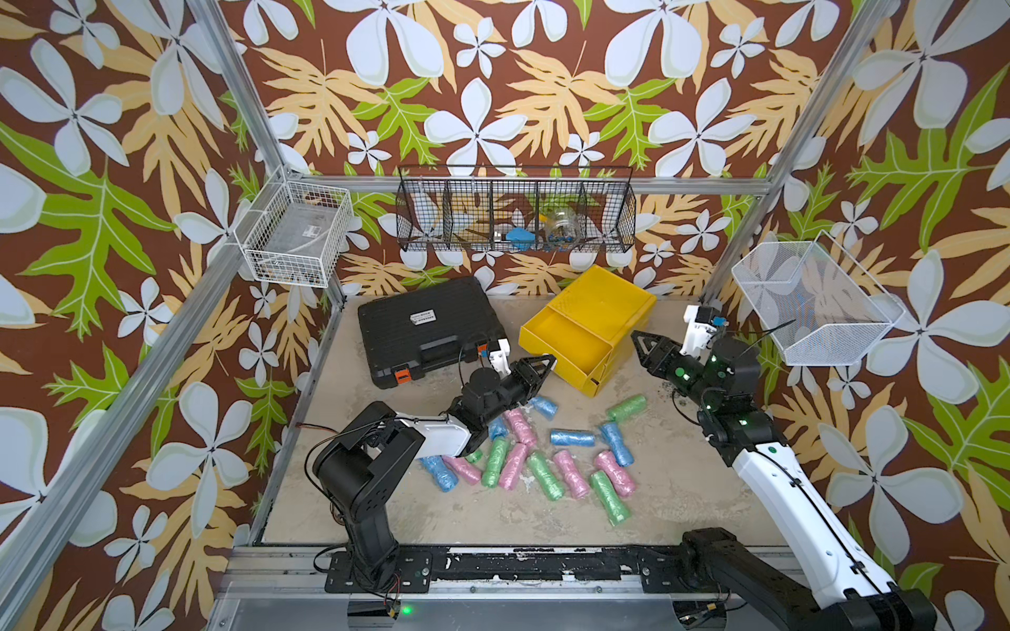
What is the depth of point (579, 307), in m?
0.92
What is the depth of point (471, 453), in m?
0.71
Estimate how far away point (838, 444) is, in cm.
77.0
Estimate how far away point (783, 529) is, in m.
0.47
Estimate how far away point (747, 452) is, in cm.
51.6
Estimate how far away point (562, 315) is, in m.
0.89
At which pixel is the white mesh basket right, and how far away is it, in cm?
(817, 304), 83.0 cm
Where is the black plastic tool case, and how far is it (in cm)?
(408, 335), 105.7 cm
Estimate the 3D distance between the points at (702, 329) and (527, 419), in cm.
47.0
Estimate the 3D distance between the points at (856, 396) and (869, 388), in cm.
3.4
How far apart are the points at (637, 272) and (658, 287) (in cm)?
10.2
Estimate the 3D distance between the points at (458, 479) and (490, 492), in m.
0.08
